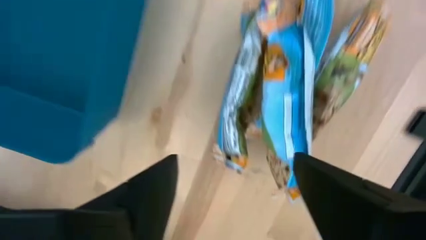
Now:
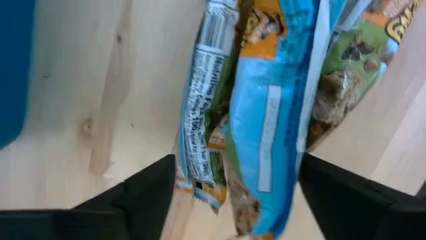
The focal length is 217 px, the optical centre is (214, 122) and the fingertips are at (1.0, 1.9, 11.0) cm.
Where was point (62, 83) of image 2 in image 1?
[144, 84]
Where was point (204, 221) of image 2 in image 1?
[231, 184]
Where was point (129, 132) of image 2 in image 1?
[184, 118]
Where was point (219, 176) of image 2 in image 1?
[243, 149]
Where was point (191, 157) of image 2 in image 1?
[226, 137]
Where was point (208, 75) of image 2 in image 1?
[240, 83]
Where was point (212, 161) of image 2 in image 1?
[239, 139]
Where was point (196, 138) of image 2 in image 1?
[230, 123]
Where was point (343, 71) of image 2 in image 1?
[331, 85]
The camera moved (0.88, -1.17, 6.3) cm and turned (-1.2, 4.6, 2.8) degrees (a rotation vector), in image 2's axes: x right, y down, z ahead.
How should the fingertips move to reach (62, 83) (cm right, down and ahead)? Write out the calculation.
In image 1: (144, 84)
Lens distortion: small
Corrected for the turn = (144, 84) rotated by (1.2, -4.6, -2.8) degrees = (122, 82)
Parallax in x = 122 - 62 = 60 px
Pixels from centre = 122 - 214 = -92 px
Depth = (focal length * move right - pixels from centre * move ahead) / parallax = (217 * 0.88 - (-92) * 6.3) / 60 = (190.96 - (-579.6)) / 60 = 770.56 / 60 = 12.8 cm
Right of the camera = (x - centre x) * depth / focal length = (62 - 214) * 12.8 / 217 = -9.0 cm
Down from the camera = (y - centre y) * depth / focal length = (83 - 122) * 12.8 / 217 = -2.3 cm
From the fingertips = (right, down, depth) - fingertips = (-9.0, -2.3, 12.8) - (1.0, 1.9, 11.0) = (-10.0, -4.2, 1.8) cm
Would the fingertips close on that exact spot? no
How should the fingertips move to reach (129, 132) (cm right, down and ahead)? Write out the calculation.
In image 1: (184, 118)
Lens distortion: small
Corrected for the turn = (184, 118) rotated by (1.2, -4.6, -2.8) degrees = (166, 115)
Parallax in x = 166 - 129 = 37 px
Pixels from centre = 166 - 214 = -48 px
Depth = (focal length * move right - pixels from centre * move ahead) / parallax = (217 * 0.88 - (-48) * 6.3) / 37 = (190.96 - (-302.4)) / 37 = 493.36 / 37 = 13.3 cm
Right of the camera = (x - centre x) * depth / focal length = (129 - 214) * 13.3 / 217 = -5.2 cm
Down from the camera = (y - centre y) * depth / focal length = (132 - 122) * 13.3 / 217 = 0.6 cm
From the fingertips = (right, down, depth) - fingertips = (-5.2, 0.6, 13.3) - (1.0, 1.9, 11.0) = (-6.2, -1.3, 2.3) cm
Would the fingertips close on that exact spot? no
